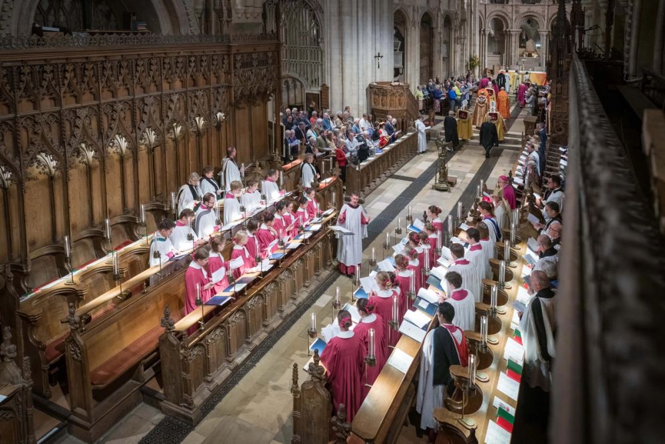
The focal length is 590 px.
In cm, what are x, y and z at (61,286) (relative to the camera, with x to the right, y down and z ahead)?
(-389, 93, 854)

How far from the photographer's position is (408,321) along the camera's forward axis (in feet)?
23.7

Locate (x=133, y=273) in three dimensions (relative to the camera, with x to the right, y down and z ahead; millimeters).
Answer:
(-3372, 878, 10070)

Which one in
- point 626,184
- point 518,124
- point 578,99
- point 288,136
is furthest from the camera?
point 518,124

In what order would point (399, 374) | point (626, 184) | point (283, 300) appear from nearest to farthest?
1. point (626, 184)
2. point (399, 374)
3. point (283, 300)

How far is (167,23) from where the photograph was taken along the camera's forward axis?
14.9 metres

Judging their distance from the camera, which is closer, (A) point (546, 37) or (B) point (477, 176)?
(B) point (477, 176)

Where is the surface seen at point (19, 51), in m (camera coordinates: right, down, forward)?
(-4.89, -2.66, 9.30)

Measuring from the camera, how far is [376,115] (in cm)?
2448

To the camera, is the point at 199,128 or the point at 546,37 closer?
the point at 199,128

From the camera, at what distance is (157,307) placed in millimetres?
8805

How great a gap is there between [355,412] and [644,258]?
6.52 m

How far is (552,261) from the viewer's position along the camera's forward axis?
738cm

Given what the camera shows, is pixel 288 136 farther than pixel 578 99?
Yes

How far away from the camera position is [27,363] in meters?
6.18

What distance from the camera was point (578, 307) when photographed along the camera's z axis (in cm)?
106

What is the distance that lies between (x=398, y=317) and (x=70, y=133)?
651 centimetres

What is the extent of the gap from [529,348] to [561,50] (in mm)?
11142

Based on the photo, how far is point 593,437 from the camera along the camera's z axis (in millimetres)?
699

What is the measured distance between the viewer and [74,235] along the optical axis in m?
10.7

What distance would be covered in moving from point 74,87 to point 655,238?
10.8 meters

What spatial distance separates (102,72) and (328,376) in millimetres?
7396

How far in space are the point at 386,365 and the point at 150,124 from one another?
26.5 feet
